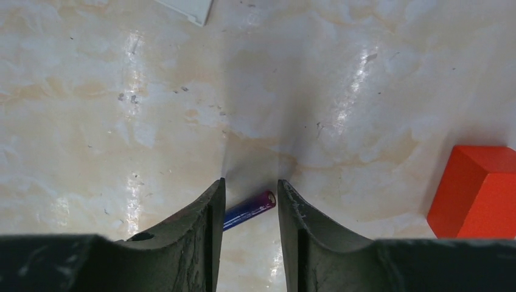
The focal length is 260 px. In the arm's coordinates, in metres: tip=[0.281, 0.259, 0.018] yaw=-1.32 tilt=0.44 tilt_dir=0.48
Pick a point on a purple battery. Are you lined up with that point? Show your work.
Purple battery: pixel (249, 208)
Where the gripper would land: (251, 181)
Offset right in the image ≈ -0.001 m
Offset up in the image ≈ -0.017 m
Image right, in the arm's axes = (cos(yaw), sin(yaw)) = (cos(-1.32), sin(-1.32)) = (0.248, -0.969)
Image up, in the arm's axes = (-sin(yaw), cos(yaw)) = (0.969, 0.248)
Move = offset right × image right + offset up × image up = -0.001 × (0.248, -0.969) + (-0.017) × (0.969, 0.248) = (-0.017, -0.003) m
Goal = tip + move = (0.281, 0.259) + (-0.017, -0.003) = (0.264, 0.256) m
Length of the move = √((-0.017)² + (-0.003)²) = 0.017 m
Lined up (within 0.02 m)? 0.017 < 0.02, so yes
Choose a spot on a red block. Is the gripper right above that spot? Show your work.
Red block: pixel (477, 192)
Where the gripper would land: (251, 181)
Offset right in the image ≈ 0.102 m
Offset up in the image ≈ 0.017 m (measured parallel to the ground, though from here the point appears below the landing spot)
Image right, in the arm's axes = (cos(yaw), sin(yaw)) = (cos(-1.32), sin(-1.32)) = (0.248, -0.969)
Image up, in the arm's axes = (-sin(yaw), cos(yaw)) = (0.969, 0.248)
Move = offset right × image right + offset up × image up = 0.102 × (0.248, -0.969) + 0.017 × (0.969, 0.248) = (0.042, -0.095) m
Goal = tip + move = (0.281, 0.259) + (0.042, -0.095) = (0.323, 0.164) m
Length of the move = √(0.042² + (-0.095)²) = 0.104 m
Lined up (within 0.02 m)? 0.104 ≥ 0.02, so no
